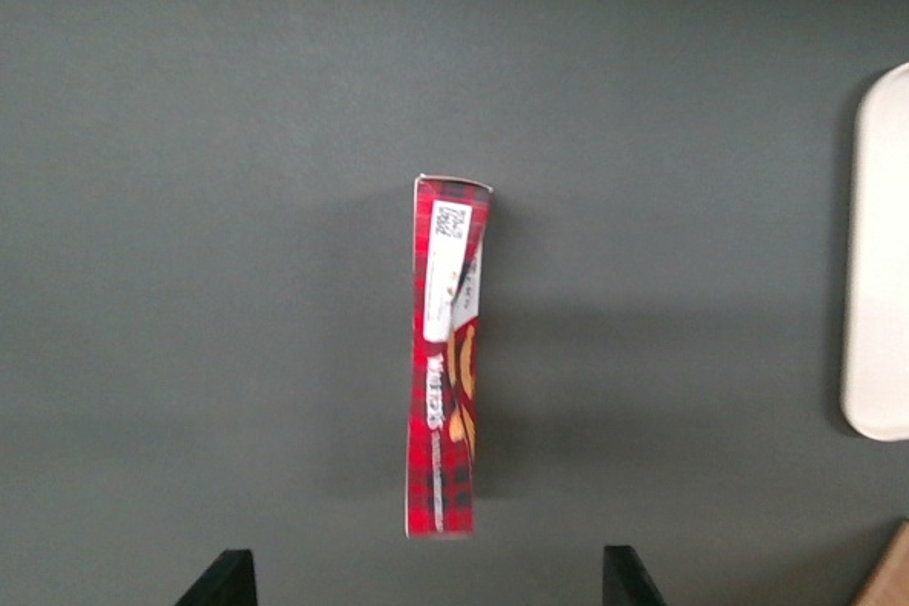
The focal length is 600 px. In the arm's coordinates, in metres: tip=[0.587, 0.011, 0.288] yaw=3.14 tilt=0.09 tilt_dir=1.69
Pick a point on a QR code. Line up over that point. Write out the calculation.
QR code: at (449, 218)
Going straight down, the gripper lands at: (441, 377)
Error right in the picture: about 0.006 m
Error up in the picture: about 0.086 m
Picture right, in the arm's axes = (cos(yaw), sin(yaw)) = (cos(3.14), sin(3.14)) = (-1.000, 0.002)
Picture up, in the arm's axes = (-sin(yaw), cos(yaw)) = (-0.002, -1.000)
Move = error right * picture right + error up * picture up = 0.006 * (-1.000, 0.002) + 0.086 * (-0.002, -1.000) = (-0.006, -0.086) m
Target = tip + move = (0.587, 0.011) + (-0.006, -0.086) = (0.581, -0.075) m
Length of the move = sqrt((-0.006)^2 + (-0.086)^2) = 0.086 m
Lined up before moving (within 0.02 m)? 0.086 >= 0.02, so no
